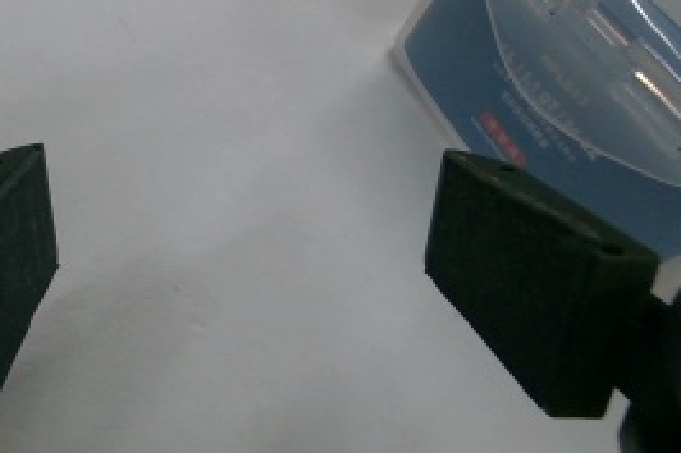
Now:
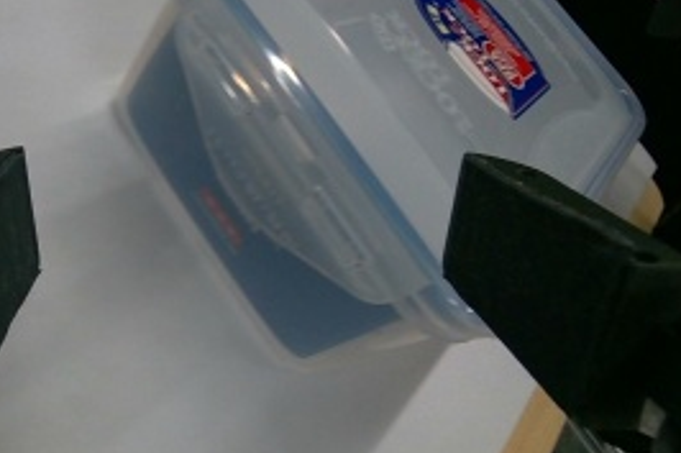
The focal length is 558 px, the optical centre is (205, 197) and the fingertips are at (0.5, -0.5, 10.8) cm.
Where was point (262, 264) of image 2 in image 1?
[552, 180]
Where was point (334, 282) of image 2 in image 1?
[645, 175]
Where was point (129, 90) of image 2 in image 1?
[408, 33]
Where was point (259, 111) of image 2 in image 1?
[568, 7]
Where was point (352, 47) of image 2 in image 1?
out of view
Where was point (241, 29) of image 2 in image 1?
out of view
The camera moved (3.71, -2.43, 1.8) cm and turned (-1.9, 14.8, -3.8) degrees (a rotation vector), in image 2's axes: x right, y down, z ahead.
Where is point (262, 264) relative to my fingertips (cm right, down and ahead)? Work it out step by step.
In image 1: (552, 180)
Lens distortion: small
Without the rotation = (552, 180) rotated by (1.9, -14.8, 3.8) degrees = (378, 180)
Disparity in x = 378 - 262 = 116 px
Pixels from centre = 378 - 205 = 173 px
Depth = (focal length * move right - pixels from centre * move ahead) / disparity = (558 * 3.71 - 173 * 1.8) / 116 = (2070.18 - 311.4) / 116 = 1758.78 / 116 = 15.2 cm
Right of the camera = (x - centre x) * depth / focal length = (262 - 205) * 15.2 / 558 = 1.6 cm
Down from the camera = (y - centre y) * depth / focal length = (264 - 197) * 15.2 / 558 = 1.8 cm
Offset = (right, down, depth) - fingertips = (1.6, 1.8, 15.2) - (0.5, -0.5, 10.8) = (1.1, 2.3, 4.4) cm
Is that point where the fingertips would close? no
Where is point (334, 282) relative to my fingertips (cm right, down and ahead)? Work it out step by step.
In image 1: (645, 175)
Lens distortion: small
Without the rotation = (645, 175) rotated by (1.9, -14.8, 3.8) degrees = (448, 182)
Disparity in x = 448 - 334 = 114 px
Pixels from centre = 448 - 205 = 243 px
Depth = (focal length * move right - pixels from centre * move ahead) / disparity = (558 * 3.71 - 243 * 1.8) / 114 = (2070.18 - 437.4) / 114 = 1632.78 / 114 = 14.3 cm
Right of the camera = (x - centre x) * depth / focal length = (334 - 205) * 14.3 / 558 = 3.3 cm
Down from the camera = (y - centre y) * depth / focal length = (282 - 197) * 14.3 / 558 = 2.2 cm
Offset = (right, down, depth) - fingertips = (3.3, 2.2, 14.3) - (0.5, -0.5, 10.8) = (2.8, 2.7, 3.5) cm
Is that point where the fingertips would close? no
